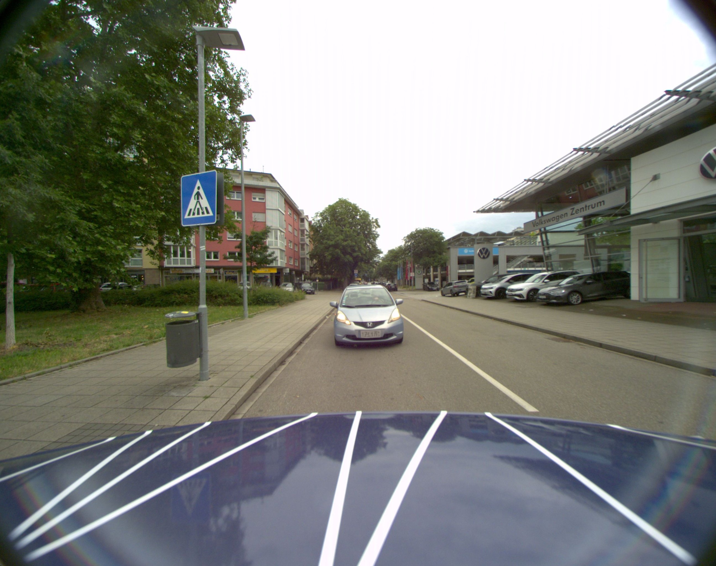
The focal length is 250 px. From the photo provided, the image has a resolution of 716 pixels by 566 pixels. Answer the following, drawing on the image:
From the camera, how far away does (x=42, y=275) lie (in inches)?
296

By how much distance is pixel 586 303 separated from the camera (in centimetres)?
1173

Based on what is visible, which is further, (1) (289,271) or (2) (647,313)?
(1) (289,271)

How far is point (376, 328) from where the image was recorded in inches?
221

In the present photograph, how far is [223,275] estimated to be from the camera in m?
34.9

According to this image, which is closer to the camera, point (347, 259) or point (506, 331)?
point (506, 331)

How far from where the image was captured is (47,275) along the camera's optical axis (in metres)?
7.74

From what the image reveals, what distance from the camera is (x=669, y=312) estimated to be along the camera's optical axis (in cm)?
884

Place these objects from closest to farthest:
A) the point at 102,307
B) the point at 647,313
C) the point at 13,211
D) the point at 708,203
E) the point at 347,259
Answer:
the point at 13,211 < the point at 708,203 < the point at 647,313 < the point at 102,307 < the point at 347,259

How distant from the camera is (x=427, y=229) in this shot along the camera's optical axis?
1712 inches

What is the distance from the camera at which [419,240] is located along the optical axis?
42948 mm

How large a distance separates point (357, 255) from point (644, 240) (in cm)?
3241

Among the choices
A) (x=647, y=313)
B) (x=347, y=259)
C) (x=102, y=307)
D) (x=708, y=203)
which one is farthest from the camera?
(x=347, y=259)

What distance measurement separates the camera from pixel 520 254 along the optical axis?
143ft

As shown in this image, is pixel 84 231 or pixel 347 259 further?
pixel 347 259

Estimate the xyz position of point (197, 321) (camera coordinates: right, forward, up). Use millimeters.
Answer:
(-6625, 10259, -1457)

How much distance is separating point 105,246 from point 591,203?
21678mm

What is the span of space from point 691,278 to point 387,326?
13918 millimetres

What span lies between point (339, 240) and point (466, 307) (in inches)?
1042

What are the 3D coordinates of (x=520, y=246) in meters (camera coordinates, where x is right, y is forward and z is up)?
(27.81, 43.49, 6.84)

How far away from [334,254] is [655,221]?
33.1 meters

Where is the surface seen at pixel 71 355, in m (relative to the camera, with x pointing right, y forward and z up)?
(-6.37, 5.56, -1.53)

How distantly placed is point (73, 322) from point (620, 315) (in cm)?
2166
